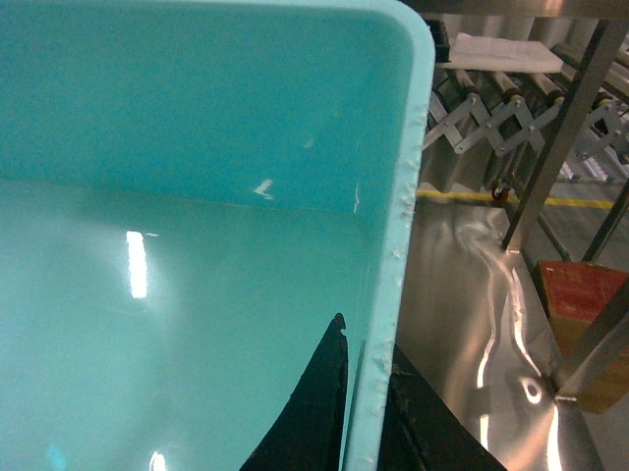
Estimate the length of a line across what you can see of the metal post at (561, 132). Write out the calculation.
True size ≈ 5.3 cm
Edges: (551, 127), (575, 139)
Size in the image = √((575 − 551)² + (139 − 127)²) = 27 px
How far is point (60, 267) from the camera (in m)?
0.17
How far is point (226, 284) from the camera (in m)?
0.16
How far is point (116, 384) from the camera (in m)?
0.15
